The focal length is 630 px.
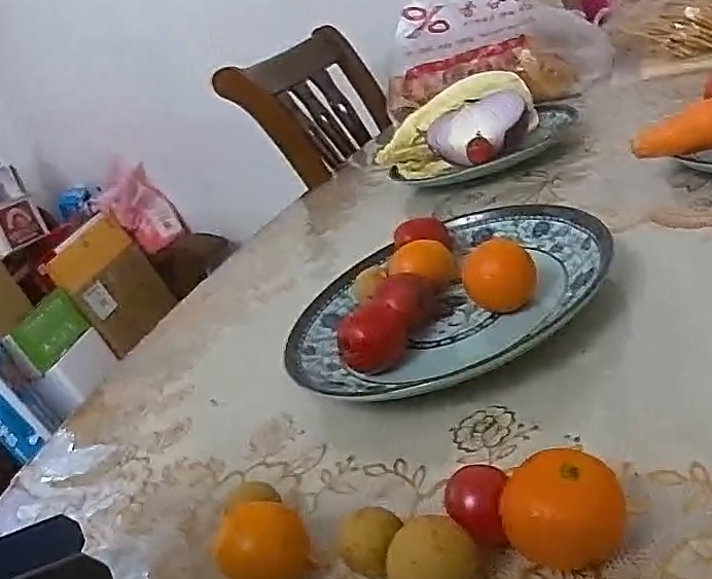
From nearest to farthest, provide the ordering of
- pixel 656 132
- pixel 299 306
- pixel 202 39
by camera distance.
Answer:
pixel 656 132 → pixel 299 306 → pixel 202 39

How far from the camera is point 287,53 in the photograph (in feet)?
3.72

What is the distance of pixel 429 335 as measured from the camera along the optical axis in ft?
1.01

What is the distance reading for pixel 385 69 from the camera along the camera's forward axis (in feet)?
4.71

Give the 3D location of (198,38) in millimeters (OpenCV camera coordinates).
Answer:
(-438, -693, 1594)

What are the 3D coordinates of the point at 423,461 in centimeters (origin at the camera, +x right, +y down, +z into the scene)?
(2.6, 6.6, 23.7)

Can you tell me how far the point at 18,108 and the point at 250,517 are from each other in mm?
2299

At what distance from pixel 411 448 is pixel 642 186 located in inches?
9.64

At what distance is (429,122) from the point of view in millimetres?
548

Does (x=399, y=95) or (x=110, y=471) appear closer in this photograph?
(x=110, y=471)

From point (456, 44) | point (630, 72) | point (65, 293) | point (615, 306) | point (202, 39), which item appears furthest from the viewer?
point (65, 293)

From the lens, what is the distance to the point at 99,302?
178.2cm

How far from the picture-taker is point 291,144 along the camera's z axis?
0.98 m

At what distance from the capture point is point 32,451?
1458mm

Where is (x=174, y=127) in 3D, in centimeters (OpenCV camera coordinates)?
(-54.0, -49.6, 179.1)

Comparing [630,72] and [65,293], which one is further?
[65,293]

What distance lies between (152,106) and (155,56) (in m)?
0.16

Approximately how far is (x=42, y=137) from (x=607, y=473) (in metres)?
2.31

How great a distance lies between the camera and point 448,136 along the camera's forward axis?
0.51m

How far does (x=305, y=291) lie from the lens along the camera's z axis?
18.05 inches

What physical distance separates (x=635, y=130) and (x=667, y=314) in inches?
11.58

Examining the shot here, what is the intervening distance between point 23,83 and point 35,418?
1203 millimetres

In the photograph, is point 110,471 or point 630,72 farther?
point 630,72
